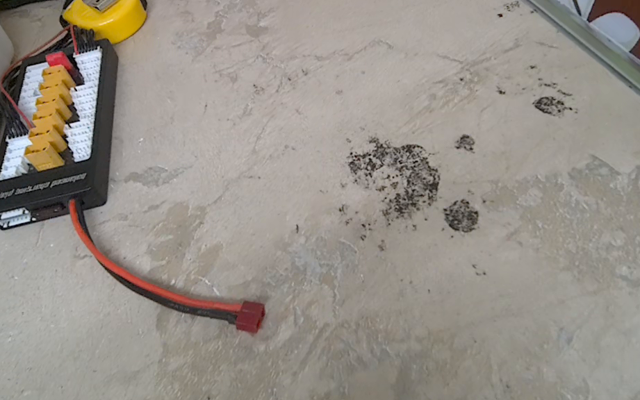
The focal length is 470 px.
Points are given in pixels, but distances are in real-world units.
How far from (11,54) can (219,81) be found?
17.9 centimetres

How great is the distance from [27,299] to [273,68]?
207 mm

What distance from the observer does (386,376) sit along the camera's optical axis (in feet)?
0.709

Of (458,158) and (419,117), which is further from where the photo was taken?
(419,117)

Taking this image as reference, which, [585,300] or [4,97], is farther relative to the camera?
[4,97]

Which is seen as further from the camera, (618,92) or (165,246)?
(618,92)

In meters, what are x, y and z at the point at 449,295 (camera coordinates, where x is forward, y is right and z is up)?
(0.233, 0.064, -0.044)

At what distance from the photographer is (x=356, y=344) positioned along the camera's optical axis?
0.225 metres

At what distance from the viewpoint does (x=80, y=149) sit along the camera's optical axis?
290 millimetres

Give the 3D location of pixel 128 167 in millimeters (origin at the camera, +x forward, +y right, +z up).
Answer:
(301, -124, 20)

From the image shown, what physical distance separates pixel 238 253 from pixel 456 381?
12.5cm

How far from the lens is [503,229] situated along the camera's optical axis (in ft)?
0.816

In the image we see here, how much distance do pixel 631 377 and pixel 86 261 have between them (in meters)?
0.276

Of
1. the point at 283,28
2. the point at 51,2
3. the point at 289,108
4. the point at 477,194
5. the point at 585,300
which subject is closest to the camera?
the point at 585,300

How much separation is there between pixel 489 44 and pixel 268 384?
0.253m

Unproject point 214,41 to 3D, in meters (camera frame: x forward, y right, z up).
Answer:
(0.361, -0.083, 0.116)

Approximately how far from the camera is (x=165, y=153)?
0.304 meters

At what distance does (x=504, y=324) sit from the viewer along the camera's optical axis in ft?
0.731

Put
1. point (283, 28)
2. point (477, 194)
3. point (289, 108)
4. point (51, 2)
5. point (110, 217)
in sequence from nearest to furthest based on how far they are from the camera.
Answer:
point (477, 194) < point (110, 217) < point (289, 108) < point (283, 28) < point (51, 2)

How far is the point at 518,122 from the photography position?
285mm

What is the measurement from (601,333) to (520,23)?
0.690 ft

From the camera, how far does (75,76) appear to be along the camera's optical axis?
1.087 ft

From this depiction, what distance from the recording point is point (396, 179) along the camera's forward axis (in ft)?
0.893
